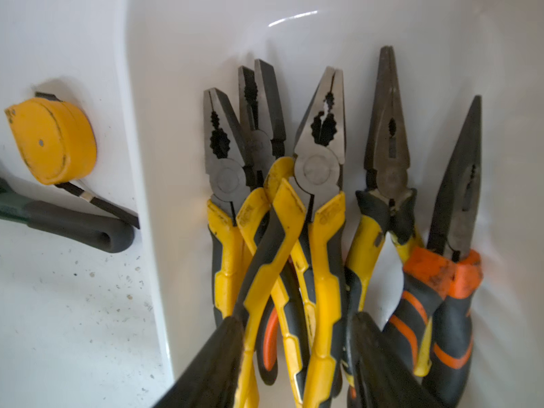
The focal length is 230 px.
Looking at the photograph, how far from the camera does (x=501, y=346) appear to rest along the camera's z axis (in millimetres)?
125

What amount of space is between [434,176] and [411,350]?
0.082 m

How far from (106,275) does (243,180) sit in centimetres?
18.6

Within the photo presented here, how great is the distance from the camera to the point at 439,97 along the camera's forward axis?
4.33 inches

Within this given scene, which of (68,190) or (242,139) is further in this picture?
(68,190)

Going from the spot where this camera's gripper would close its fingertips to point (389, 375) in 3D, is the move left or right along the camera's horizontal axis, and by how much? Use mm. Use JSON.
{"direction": "right", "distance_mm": 23}

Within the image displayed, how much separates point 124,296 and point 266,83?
0.696ft

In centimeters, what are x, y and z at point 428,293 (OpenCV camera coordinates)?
(7.2, 3.9, 10.1)

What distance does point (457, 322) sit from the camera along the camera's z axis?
10.8cm

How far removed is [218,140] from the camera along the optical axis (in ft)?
0.392

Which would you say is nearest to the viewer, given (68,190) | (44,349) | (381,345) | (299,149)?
(381,345)

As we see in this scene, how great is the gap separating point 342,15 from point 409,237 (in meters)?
0.114

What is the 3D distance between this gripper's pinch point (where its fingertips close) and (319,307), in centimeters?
1.5

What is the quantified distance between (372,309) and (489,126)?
0.117m

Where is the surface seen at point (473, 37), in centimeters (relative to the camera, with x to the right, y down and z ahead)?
(9.7, -7.5, 10.1)

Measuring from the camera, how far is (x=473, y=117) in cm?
9.6

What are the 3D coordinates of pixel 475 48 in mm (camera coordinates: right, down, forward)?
(99, -70, 101)

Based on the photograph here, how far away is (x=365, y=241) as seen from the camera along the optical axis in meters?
0.106

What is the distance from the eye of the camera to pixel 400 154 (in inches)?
4.11

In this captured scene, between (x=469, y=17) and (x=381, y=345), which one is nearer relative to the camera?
(x=381, y=345)

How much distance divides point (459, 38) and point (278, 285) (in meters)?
0.143

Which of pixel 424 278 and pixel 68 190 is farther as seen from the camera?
pixel 68 190

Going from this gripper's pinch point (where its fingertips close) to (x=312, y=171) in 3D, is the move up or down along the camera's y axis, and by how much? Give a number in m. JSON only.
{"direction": "up", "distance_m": 0.062}

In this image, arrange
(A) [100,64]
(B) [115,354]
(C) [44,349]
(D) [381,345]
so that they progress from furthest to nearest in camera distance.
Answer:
1. (C) [44,349]
2. (B) [115,354]
3. (A) [100,64]
4. (D) [381,345]

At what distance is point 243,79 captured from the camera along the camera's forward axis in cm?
12.3

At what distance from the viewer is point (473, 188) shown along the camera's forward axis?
9.8 centimetres

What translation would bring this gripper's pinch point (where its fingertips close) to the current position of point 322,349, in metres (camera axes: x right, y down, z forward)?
(0.014, 0.011, 0.005)
